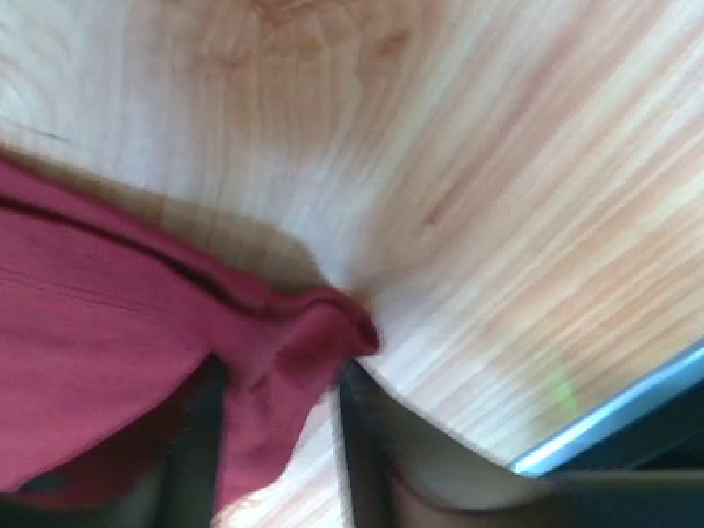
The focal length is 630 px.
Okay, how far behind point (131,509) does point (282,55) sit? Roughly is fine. 36mm
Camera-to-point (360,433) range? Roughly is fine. 97mm
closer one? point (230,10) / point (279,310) point (230,10)
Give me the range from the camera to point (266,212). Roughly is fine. 115mm
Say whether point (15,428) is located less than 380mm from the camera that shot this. yes
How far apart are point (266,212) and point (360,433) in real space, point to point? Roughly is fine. 43mm
